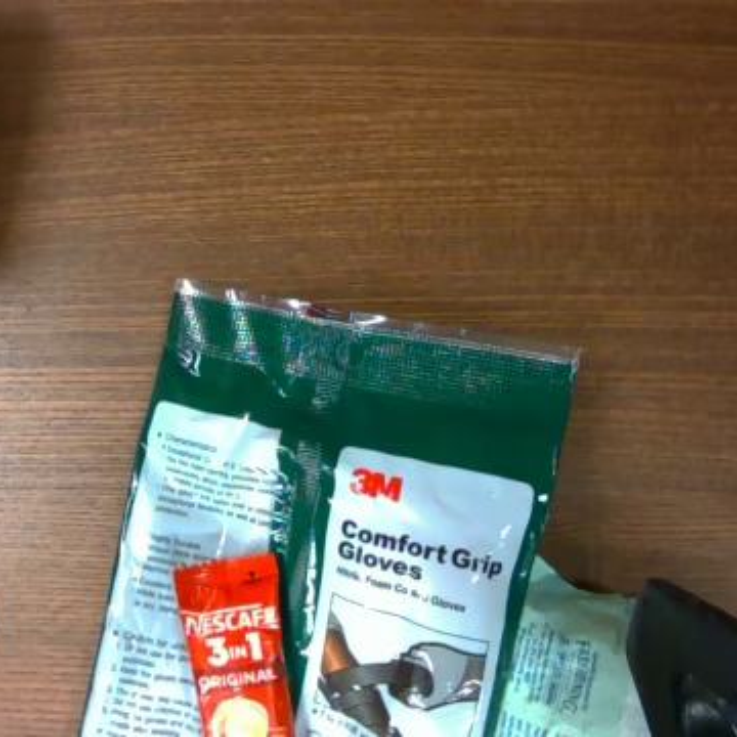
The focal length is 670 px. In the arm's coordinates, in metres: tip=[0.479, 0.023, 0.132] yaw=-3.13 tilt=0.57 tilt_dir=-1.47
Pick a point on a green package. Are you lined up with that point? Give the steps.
Green package: at (349, 449)
Spot straight below the gripper: (328, 528)
Offset right in the image ≈ 0.006 m
Offset up in the image ≈ 0.025 m
Image right, in the arm's axes = (cos(yaw), sin(yaw)) = (cos(-3.13), sin(-3.13)) = (-1.000, -0.012)
Image up, in the arm's axes = (-sin(yaw), cos(yaw)) = (0.012, -1.000)
Move = offset right × image right + offset up × image up = 0.006 × (-1.000, -0.012) + 0.025 × (0.012, -1.000) = (-0.006, -0.025) m
Goal = tip + move = (0.479, 0.023) + (-0.006, -0.025) = (0.473, -0.002) m
Distance to move = √((-0.006)² + (-0.025)²) = 0.026 m
Lined up (within 0.02 m)? 0.026 ≥ 0.02, so no
